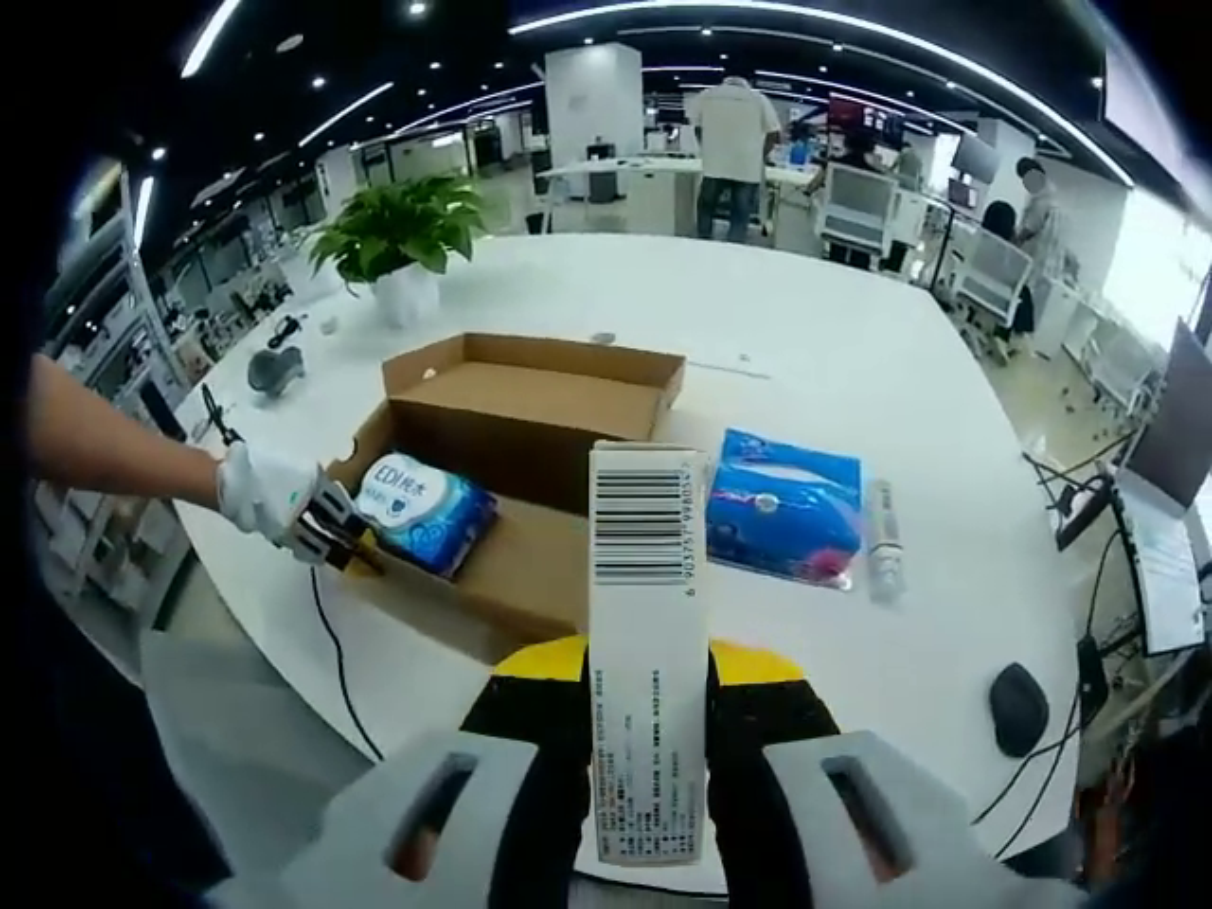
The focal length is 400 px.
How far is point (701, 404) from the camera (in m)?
0.470
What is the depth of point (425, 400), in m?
0.357
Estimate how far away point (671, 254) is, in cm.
85.3
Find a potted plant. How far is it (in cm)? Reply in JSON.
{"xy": [392, 237], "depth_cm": 53.3}
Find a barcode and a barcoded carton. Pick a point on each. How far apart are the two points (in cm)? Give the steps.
Barcode: pixel (641, 506), depth ≈ 9.8 cm
Barcoded carton: pixel (650, 658), depth ≈ 8.7 cm
Difference across the image ≈ 3.6 cm
Depth difference = 9.8 - 8.7 = 1.1 cm
Total distance = √(difference across the image² + depth difference²) = √(3.6² + 1.1²) = 3.8 cm
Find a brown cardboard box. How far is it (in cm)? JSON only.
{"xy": [502, 411], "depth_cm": 34.1}
